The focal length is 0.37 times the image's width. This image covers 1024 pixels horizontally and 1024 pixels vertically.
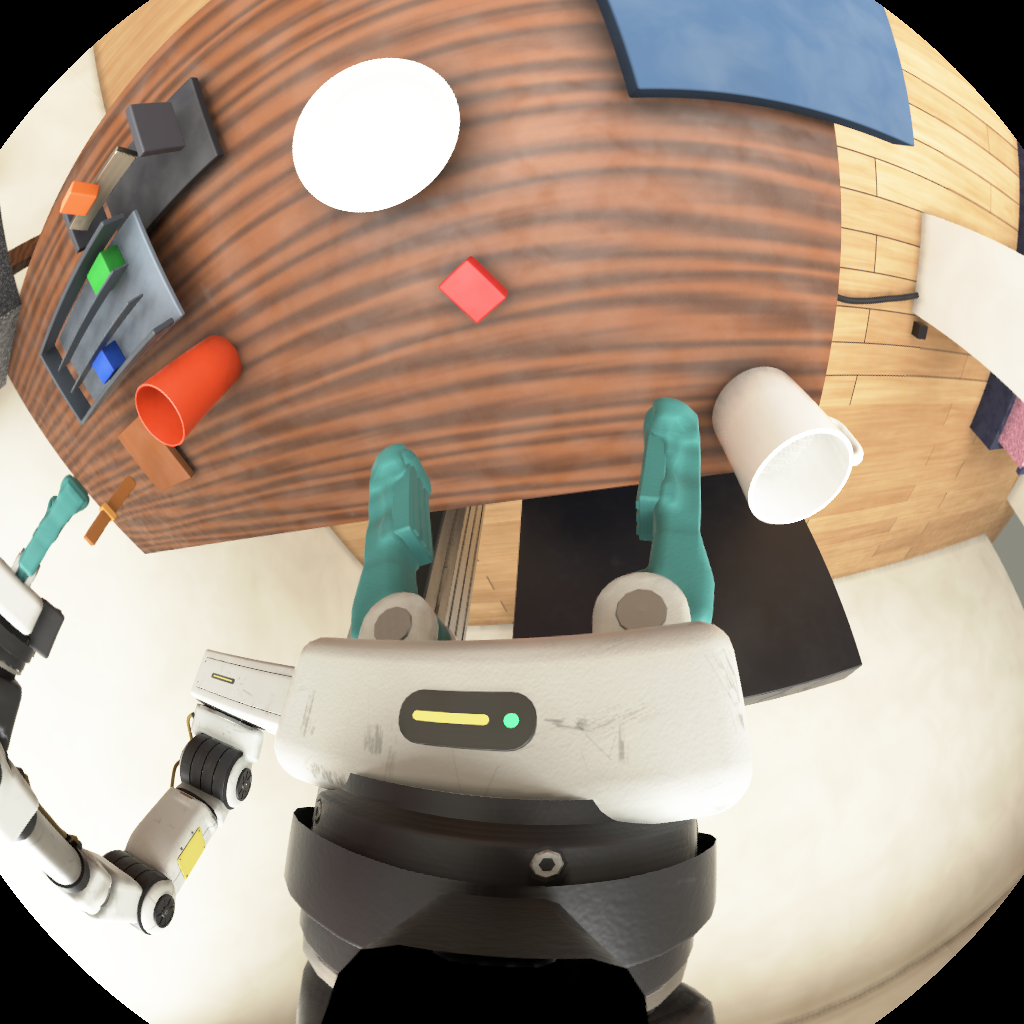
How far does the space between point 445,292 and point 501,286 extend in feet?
0.133

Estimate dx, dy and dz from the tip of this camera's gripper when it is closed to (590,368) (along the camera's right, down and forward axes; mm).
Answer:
(59, -96, 170)

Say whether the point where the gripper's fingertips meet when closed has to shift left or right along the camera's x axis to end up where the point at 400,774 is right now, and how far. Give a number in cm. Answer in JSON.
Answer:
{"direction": "left", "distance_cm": 2.0}

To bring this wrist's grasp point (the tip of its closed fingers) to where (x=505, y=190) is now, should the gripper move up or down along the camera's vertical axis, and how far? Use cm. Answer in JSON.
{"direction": "up", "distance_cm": 19.5}

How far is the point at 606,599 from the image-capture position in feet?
0.220

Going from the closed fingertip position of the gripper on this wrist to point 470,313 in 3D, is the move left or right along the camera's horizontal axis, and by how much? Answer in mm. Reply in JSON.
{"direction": "left", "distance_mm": 35}

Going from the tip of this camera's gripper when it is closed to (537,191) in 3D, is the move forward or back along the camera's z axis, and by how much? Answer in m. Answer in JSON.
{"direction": "forward", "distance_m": 0.069}

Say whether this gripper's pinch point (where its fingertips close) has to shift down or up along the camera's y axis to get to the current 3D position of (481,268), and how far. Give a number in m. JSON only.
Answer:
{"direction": "up", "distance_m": 0.148}

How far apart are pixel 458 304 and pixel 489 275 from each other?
0.101 feet

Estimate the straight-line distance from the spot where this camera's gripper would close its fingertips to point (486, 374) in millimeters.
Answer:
205

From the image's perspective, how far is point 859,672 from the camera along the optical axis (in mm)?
1363

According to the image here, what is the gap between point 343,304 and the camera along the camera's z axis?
255mm

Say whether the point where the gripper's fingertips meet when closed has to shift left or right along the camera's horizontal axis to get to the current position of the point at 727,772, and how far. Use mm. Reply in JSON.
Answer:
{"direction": "right", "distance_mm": 19}

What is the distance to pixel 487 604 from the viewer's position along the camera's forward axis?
2.116 meters

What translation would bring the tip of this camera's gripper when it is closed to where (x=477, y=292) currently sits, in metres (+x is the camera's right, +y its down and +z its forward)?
(-0.029, -0.130, 0.109)

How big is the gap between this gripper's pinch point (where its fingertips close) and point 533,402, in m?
0.212

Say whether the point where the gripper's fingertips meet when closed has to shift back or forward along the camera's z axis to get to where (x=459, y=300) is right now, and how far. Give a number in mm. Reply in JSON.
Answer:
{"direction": "forward", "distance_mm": 114}

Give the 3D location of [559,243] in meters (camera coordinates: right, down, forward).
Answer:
(0.033, -0.188, 0.217)

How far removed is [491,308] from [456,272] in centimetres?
3.6

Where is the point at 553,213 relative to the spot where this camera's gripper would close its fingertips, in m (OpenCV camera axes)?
(0.023, -0.182, 0.080)
